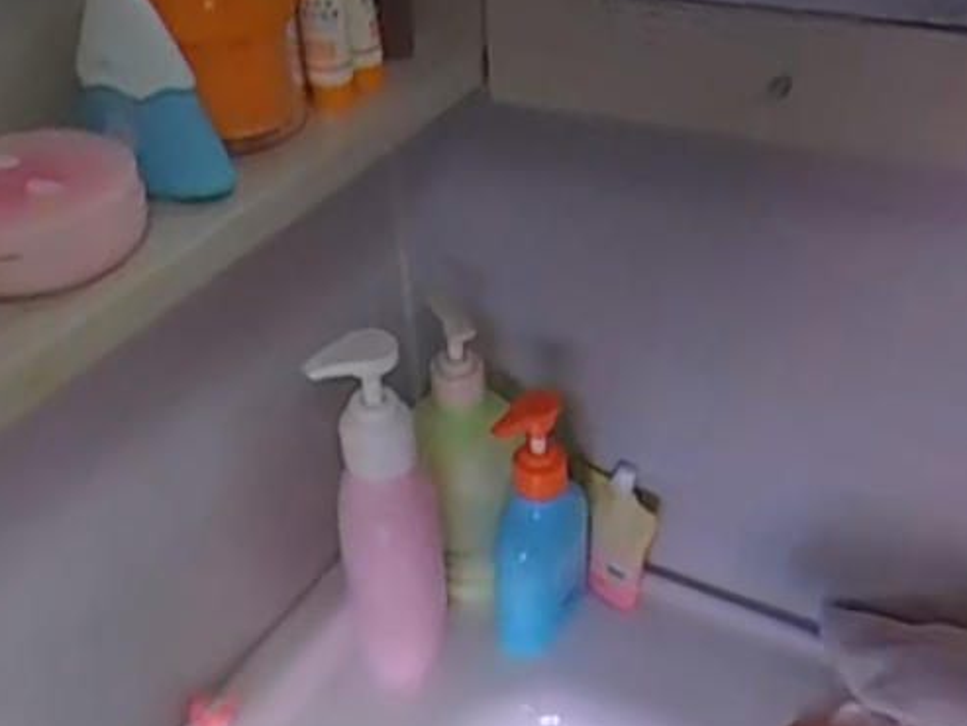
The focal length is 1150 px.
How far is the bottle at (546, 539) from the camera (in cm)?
65.4
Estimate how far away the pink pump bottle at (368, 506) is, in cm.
61.5
